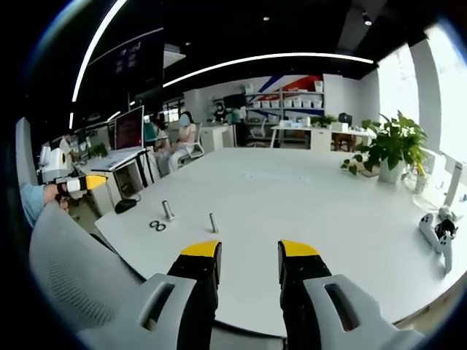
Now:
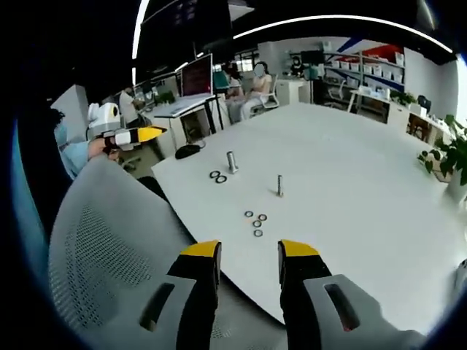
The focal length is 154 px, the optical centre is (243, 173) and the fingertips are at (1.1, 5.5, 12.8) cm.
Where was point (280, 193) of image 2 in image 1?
[215, 230]
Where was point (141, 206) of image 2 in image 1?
[96, 258]
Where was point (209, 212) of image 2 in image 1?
[157, 257]
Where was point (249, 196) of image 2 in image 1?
[187, 238]
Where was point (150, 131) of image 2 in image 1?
[96, 179]
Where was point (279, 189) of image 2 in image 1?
[214, 227]
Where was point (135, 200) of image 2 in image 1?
[90, 251]
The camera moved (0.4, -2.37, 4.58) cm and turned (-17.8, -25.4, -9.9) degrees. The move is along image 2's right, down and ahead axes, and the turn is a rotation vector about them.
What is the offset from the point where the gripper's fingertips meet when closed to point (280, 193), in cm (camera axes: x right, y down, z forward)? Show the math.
Match in image 1: (215, 230)
Lens distortion: too large to triangulate
Estimated depth ~ 35.3 cm
Right of the camera = (x - centre x) * depth / focal length = (280 - 243) * 35.3 / 154 = 8.5 cm
Down from the camera = (y - centre y) * depth / focal length = (193 - 173) * 35.3 / 154 = 4.6 cm
Offset = (right, down, depth) - fingertips = (8.5, 4.6, 35.3) - (1.1, 5.5, 12.8) = (7.4, -0.9, 22.5) cm
Would the fingertips close on that exact spot? no
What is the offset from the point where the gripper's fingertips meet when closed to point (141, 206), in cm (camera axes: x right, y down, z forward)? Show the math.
Match in image 1: (96, 258)
Lens distortion: too large to triangulate
Estimated depth ~ 26.1 cm
Right of the camera ~ -21.1 cm
Down from the camera ~ 6.8 cm
Offset = (right, down, depth) - fingertips = (-21.1, 6.8, 26.1) - (1.1, 5.5, 12.8) = (-22.2, 1.3, 13.3) cm
Would the fingertips close on that exact spot? no
